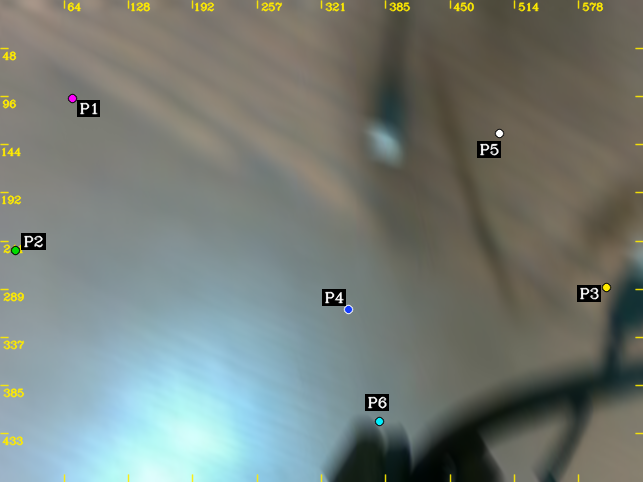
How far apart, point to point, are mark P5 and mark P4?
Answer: Roughly 4 in
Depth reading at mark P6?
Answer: Roughly 9 in
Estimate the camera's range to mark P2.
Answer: Roughly 9 in
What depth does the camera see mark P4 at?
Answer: Roughly 9 in
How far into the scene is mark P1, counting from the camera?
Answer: Roughly 9 in
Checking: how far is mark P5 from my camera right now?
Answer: Roughly 9 in
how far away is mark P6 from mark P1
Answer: Roughly 7 in
